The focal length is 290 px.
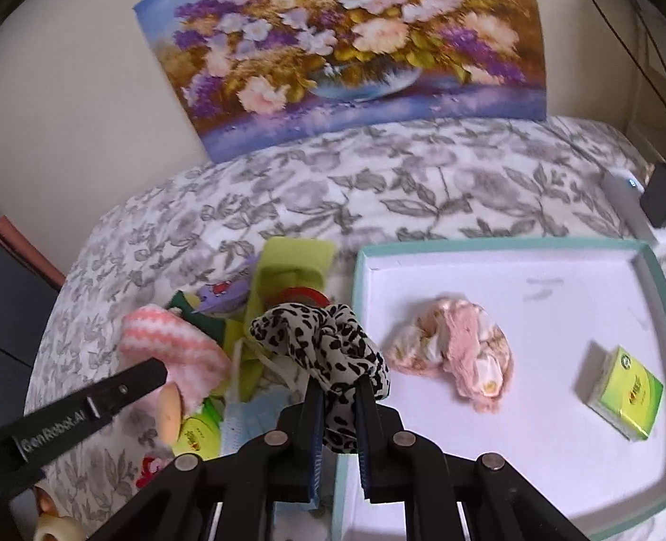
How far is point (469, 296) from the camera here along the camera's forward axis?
0.710 ft

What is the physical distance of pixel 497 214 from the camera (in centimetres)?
25.7

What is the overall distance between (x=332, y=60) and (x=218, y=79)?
0.19 m

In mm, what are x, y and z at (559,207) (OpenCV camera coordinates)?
(241, -77, 240)

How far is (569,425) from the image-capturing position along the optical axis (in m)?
0.13

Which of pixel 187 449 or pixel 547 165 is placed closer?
pixel 187 449

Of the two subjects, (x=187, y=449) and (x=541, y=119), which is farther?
(x=541, y=119)

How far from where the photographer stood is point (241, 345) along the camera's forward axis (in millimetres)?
221

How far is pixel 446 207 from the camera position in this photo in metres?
0.28

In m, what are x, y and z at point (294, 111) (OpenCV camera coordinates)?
(-0.062, -0.262, 0.422)

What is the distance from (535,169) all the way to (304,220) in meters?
0.29

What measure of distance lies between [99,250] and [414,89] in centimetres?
71.9

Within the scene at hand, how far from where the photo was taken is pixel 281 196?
0.37 meters

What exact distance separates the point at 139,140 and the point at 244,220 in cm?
44.1

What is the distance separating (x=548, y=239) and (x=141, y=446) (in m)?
0.44

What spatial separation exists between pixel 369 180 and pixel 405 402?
25.1 centimetres

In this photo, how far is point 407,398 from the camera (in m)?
0.19

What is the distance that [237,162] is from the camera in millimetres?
482

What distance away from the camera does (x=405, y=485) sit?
0.06 meters

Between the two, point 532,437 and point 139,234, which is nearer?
point 532,437

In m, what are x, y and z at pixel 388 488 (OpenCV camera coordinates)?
(0.014, 0.055, 0.058)

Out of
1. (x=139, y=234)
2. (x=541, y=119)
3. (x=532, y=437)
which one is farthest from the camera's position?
(x=139, y=234)

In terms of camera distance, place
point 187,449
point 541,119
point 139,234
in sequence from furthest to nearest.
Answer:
point 139,234, point 541,119, point 187,449
